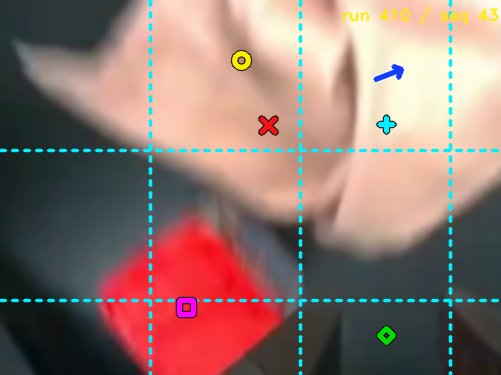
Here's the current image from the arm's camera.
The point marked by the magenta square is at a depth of 185 millimeters.
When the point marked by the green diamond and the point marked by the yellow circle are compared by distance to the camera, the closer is the point marked by the yellow circle.
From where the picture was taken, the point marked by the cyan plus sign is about 204 millimeters away.
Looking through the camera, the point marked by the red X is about 219 millimeters away.
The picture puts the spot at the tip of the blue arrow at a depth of 201 millimeters.
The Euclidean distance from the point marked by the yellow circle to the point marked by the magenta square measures 95 millimeters.
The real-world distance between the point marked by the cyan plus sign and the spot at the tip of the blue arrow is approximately 21 millimeters.
